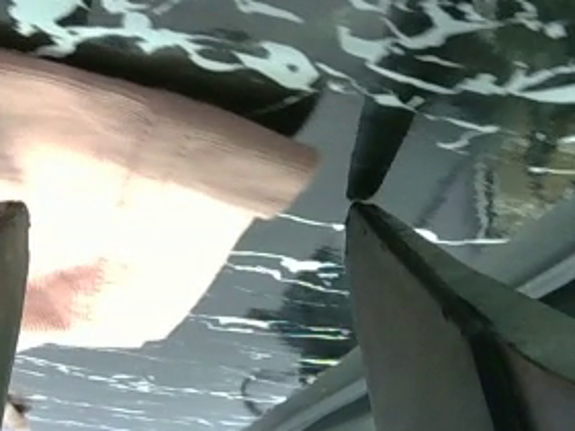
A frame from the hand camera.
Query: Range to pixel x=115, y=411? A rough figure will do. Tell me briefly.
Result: The image puts pixel x=115, y=411 at a depth of 510 mm.
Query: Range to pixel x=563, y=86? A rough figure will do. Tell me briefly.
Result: The image puts pixel x=563, y=86 at a depth of 108 mm.
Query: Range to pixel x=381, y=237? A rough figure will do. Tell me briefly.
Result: The image puts pixel x=381, y=237 at a depth of 133 mm.
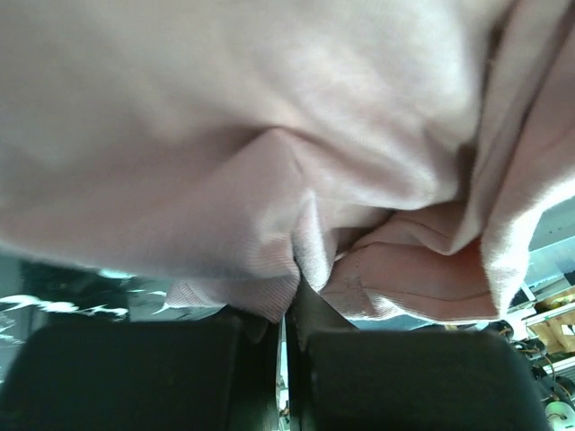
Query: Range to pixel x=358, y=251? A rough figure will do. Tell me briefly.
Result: The image puts pixel x=358, y=251 at a depth of 135 mm.
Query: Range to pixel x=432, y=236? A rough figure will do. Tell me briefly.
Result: The image puts pixel x=432, y=236 at a depth of 122 mm.
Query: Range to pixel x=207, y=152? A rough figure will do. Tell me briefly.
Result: The image puts pixel x=207, y=152 at a depth of 81 mm.
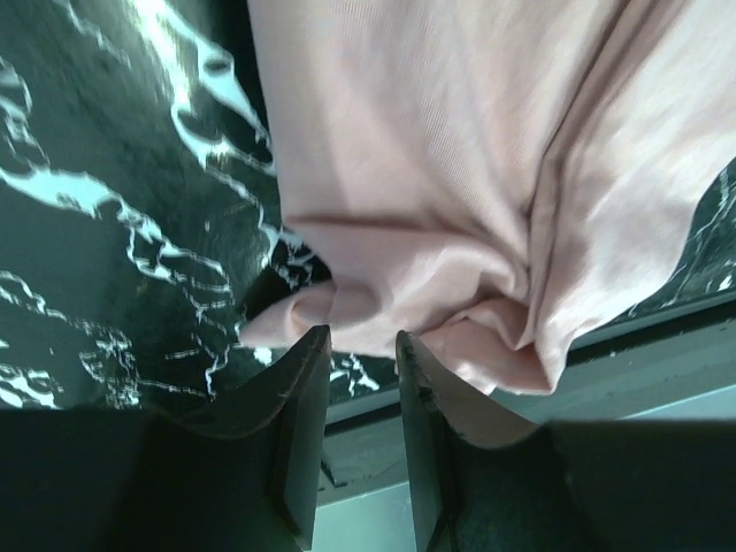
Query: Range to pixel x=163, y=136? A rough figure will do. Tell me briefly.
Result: The image puts pixel x=163, y=136 at a depth of 136 mm.
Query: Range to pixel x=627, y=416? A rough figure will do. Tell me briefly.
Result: The image puts pixel x=627, y=416 at a depth of 392 mm.
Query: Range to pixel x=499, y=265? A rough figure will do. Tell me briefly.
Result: The image puts pixel x=499, y=265 at a depth of 177 mm.
